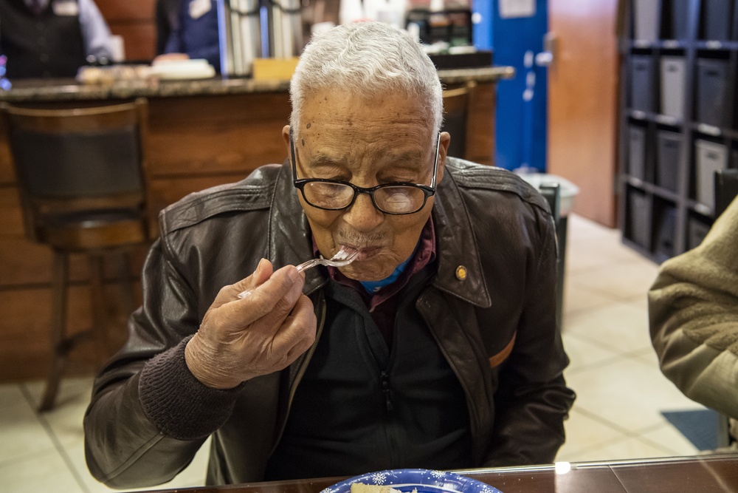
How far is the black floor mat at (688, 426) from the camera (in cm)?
216.4
